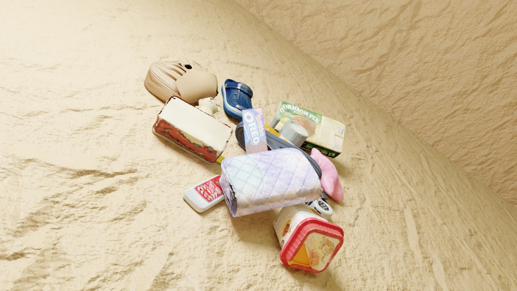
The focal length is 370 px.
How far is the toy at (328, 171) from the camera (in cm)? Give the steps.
Edges: (318, 149), (337, 201)
True size ~ 16.4 cm
Size in pixels = sqrt((337 - 318)**2 + (201 - 149)**2) = 55 px
Depth = focal length * true size / size in pixels = 370 * 16.4 / 55 = 110.3 cm
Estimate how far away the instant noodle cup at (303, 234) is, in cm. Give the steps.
Edges: (275, 232), (343, 232)
True size ~ 14.4 cm
Size in pixels = 343 - 275 = 68 px
Depth = focal length * true size / size in pixels = 370 * 14.4 / 68 = 78.4 cm
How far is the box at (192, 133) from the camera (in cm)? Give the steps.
Edges: (158, 113), (225, 147)
True size ~ 17.3 cm
Size in pixels = sqrt((225 - 158)**2 + (147 - 113)**2) = 75 px
Depth = focal length * true size / size in pixels = 370 * 17.3 / 75 = 85.3 cm
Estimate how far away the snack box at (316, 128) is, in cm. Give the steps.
Edges: (276, 116), (343, 141)
True size ~ 23.8 cm
Size in pixels = sqrt((343 - 276)**2 + (141 - 116)**2) = 72 px
Depth = focal length * true size / size in pixels = 370 * 23.8 / 72 = 122.3 cm
